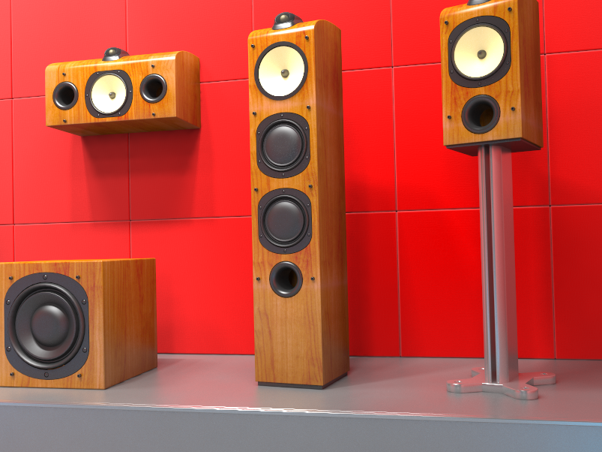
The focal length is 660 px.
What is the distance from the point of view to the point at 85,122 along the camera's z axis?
2.31 m

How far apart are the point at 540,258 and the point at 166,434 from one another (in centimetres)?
131

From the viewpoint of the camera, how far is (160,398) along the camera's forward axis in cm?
173

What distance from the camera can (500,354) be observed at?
1717 millimetres

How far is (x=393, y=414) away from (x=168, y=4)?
5.75 feet

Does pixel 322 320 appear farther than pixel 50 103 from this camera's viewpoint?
No

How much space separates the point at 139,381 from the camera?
1.95 m

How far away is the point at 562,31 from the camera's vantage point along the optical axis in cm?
219

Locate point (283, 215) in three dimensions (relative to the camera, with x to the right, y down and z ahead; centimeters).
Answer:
(-5, -3, 183)

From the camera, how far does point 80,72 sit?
7.59ft

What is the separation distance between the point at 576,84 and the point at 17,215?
2.10m

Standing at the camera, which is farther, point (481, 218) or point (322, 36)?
point (322, 36)

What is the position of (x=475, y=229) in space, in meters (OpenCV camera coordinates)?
(0.59, 0.01, 2.23)

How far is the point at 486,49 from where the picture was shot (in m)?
1.73

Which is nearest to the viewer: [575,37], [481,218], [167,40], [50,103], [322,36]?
[481,218]

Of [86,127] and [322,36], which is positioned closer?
[322,36]

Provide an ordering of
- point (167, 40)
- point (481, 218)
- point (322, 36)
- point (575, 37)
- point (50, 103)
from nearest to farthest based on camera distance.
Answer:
1. point (481, 218)
2. point (322, 36)
3. point (575, 37)
4. point (50, 103)
5. point (167, 40)

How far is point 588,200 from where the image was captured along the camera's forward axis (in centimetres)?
216

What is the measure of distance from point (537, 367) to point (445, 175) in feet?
2.24

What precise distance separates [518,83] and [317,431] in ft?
3.20

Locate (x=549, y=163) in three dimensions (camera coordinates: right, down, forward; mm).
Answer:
(817, -205, 2190)

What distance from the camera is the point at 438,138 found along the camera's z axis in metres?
2.27

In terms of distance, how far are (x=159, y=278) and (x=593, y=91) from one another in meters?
1.63
